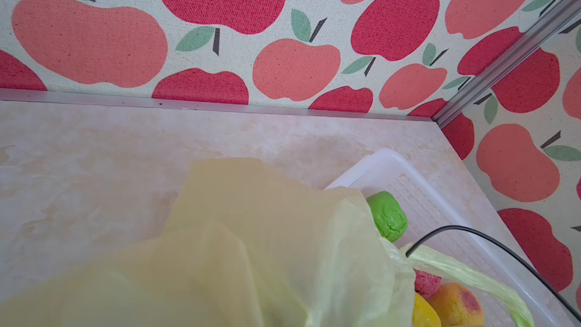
I'm about to grab the pink fruit at (94, 45). How wide is it?
11.7cm.
